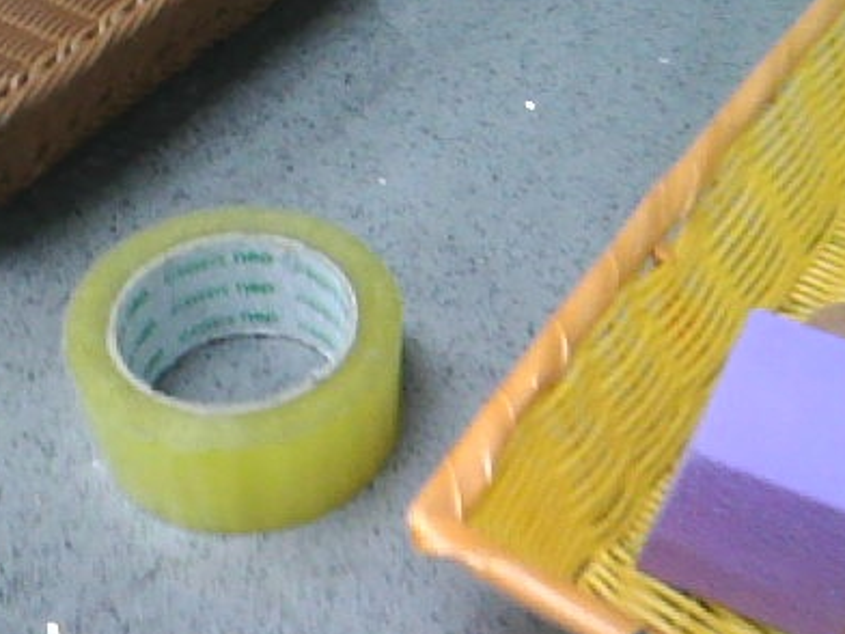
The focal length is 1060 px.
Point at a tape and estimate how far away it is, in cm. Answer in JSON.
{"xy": [210, 277], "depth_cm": 38.4}
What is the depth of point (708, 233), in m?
0.36
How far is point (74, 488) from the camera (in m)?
0.37
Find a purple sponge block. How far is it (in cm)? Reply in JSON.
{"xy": [805, 503], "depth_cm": 26.7}
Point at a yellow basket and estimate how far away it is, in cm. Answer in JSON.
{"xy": [818, 193], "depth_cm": 40.9}
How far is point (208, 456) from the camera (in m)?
0.32
